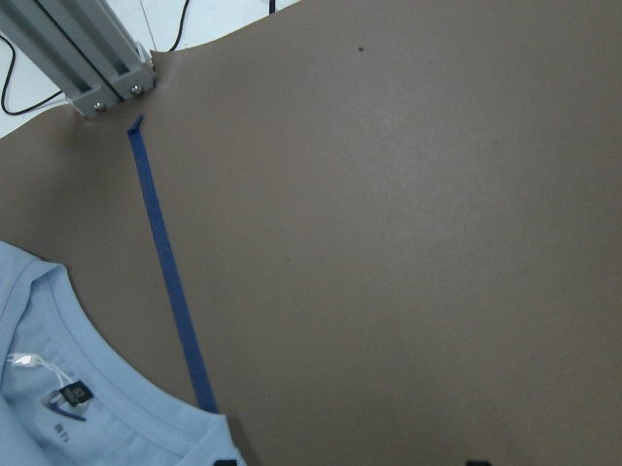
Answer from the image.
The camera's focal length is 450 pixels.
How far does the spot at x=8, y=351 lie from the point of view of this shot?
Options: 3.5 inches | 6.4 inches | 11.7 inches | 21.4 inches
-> 11.7 inches
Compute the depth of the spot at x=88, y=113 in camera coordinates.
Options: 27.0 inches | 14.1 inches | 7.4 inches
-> 14.1 inches
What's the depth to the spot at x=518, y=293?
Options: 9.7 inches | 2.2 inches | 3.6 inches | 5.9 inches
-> 9.7 inches
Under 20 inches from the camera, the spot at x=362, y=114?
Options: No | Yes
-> Yes
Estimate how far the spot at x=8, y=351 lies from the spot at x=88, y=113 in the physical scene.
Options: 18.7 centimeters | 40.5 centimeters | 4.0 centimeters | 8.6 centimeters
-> 18.7 centimeters
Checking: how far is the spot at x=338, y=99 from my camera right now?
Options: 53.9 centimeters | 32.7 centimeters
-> 32.7 centimeters
